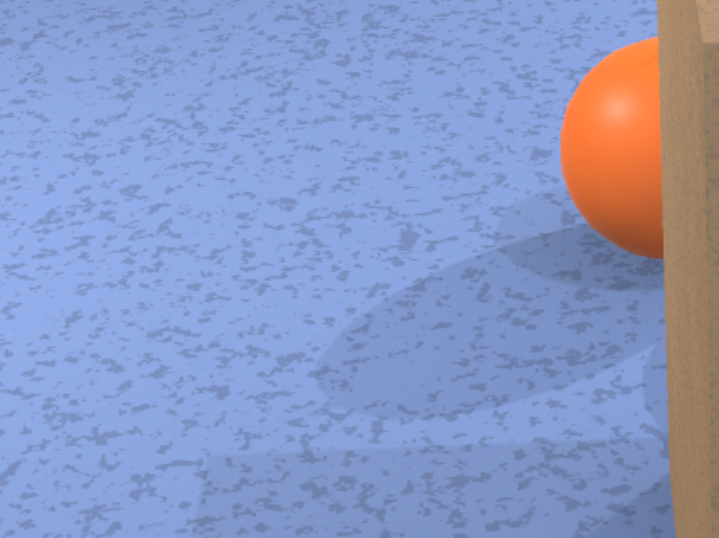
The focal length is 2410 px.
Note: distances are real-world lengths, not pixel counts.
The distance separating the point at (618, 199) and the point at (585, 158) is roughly 1.8 centimetres.
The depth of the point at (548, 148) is 90.5 centimetres.
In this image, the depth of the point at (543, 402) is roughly 74.4 centimetres.
